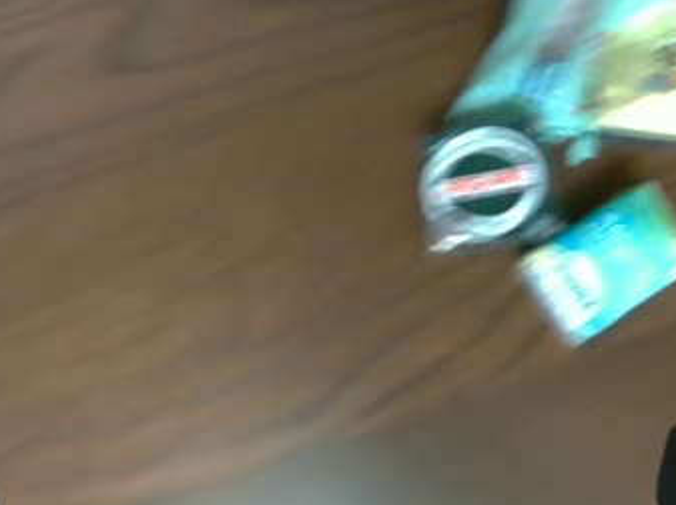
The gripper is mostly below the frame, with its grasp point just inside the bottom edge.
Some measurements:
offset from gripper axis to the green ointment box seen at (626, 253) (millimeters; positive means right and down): 161, 62
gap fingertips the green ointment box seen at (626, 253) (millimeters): 288
